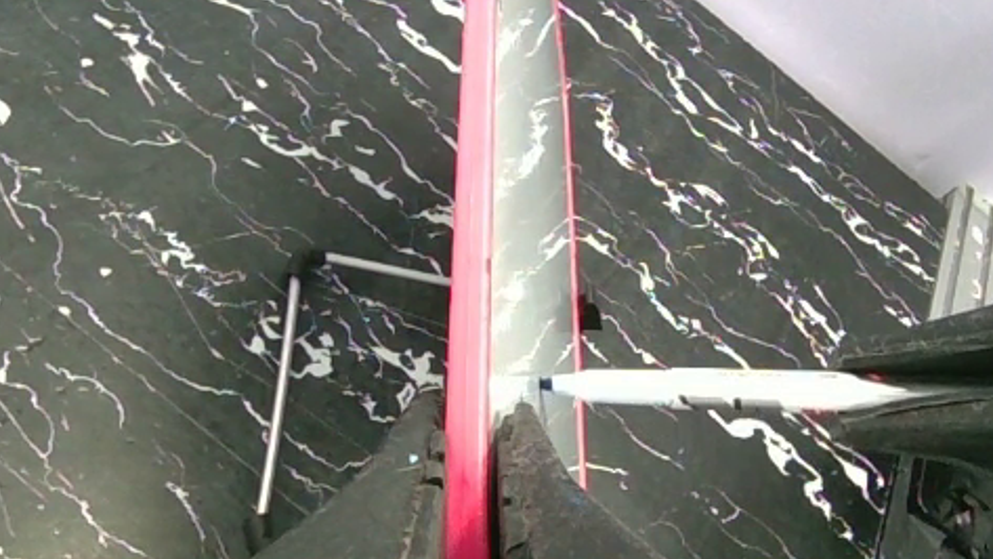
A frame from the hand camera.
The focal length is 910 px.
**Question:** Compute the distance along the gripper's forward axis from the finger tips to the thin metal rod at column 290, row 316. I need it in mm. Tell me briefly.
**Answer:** 192mm in the pointing direction.

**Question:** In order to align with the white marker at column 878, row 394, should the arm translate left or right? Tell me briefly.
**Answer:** Right for the white marker at column 878, row 394.

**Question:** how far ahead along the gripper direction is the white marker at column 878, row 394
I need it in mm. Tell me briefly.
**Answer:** 39mm from the fingertips.

